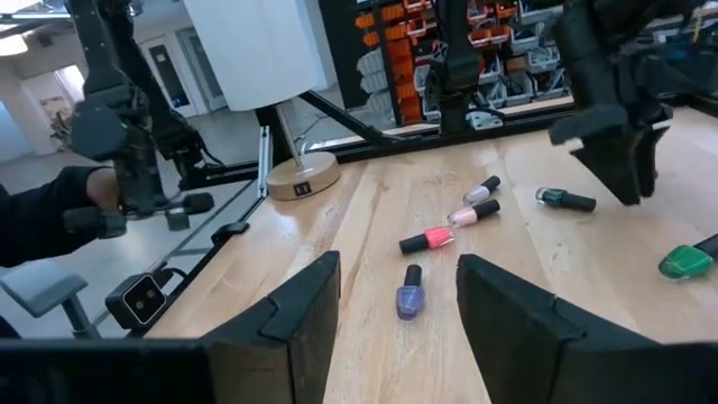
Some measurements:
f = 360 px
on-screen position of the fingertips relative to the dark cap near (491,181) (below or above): below
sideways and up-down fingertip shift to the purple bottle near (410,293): 3.4 centimeters to the right, 13.8 centimeters down
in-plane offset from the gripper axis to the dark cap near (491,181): 16.6 centimeters to the right, 8.7 centimeters down
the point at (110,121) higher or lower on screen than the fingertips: higher
